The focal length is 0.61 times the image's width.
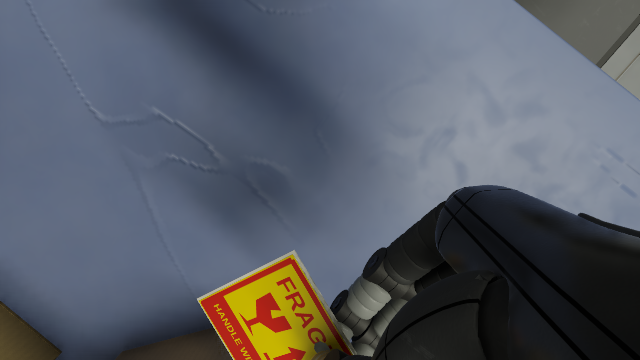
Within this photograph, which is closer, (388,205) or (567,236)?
(567,236)

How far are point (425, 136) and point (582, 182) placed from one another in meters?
0.119

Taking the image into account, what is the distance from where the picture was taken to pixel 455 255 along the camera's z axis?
0.094 meters

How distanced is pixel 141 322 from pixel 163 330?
20mm

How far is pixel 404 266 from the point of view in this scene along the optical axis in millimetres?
127

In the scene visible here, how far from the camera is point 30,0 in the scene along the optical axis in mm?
289

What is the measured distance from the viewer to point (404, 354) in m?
0.079

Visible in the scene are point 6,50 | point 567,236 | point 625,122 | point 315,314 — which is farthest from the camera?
point 6,50

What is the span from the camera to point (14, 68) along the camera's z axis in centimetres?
30.1

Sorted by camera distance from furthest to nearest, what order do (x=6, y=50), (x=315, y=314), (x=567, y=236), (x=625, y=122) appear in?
(x=6, y=50), (x=625, y=122), (x=315, y=314), (x=567, y=236)

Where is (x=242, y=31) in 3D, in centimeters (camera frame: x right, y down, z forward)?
(-5.5, -10.6, 28.2)

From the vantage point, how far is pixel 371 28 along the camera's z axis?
275 mm

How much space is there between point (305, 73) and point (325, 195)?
92mm

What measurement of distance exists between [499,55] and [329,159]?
139 mm

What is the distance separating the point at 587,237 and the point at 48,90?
0.355m

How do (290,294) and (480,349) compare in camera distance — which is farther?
(290,294)

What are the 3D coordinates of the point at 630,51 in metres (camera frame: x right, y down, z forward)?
(0.751, -0.311, 0.956)

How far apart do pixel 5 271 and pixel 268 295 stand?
1.046 feet

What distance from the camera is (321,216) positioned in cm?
30.8

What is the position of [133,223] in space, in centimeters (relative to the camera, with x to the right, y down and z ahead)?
(-15.2, 3.5, 32.1)

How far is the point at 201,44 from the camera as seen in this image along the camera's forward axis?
28.6cm

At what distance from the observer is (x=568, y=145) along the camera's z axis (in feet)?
0.927
